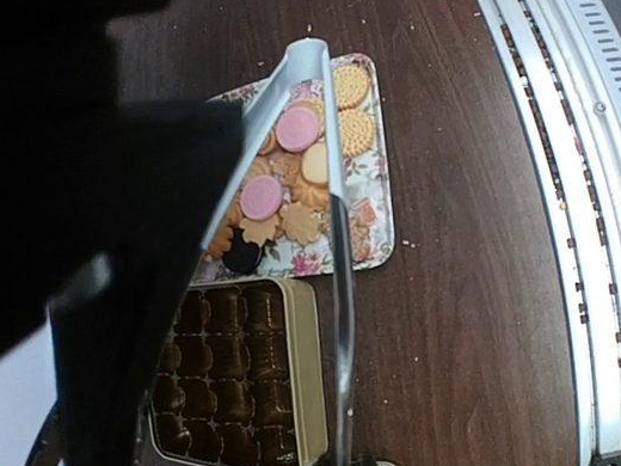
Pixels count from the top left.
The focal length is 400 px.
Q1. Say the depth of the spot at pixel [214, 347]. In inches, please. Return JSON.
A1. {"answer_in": 14.8}

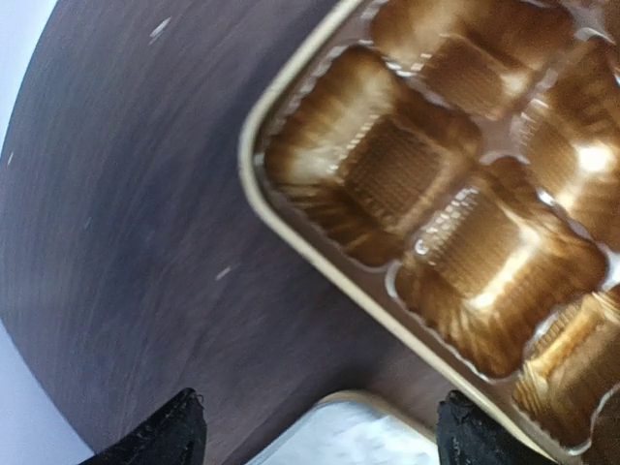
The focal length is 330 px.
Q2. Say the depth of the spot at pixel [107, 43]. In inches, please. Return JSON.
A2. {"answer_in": 6.1}

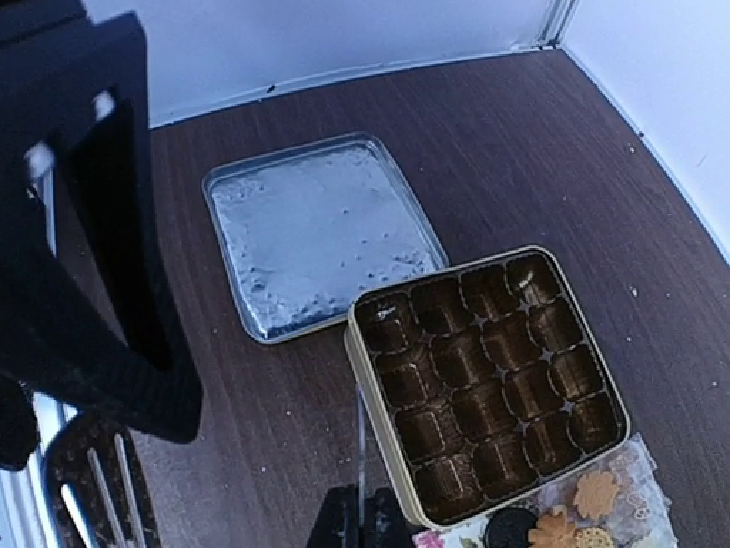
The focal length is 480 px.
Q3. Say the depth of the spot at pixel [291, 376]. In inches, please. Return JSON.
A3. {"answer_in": 14.9}

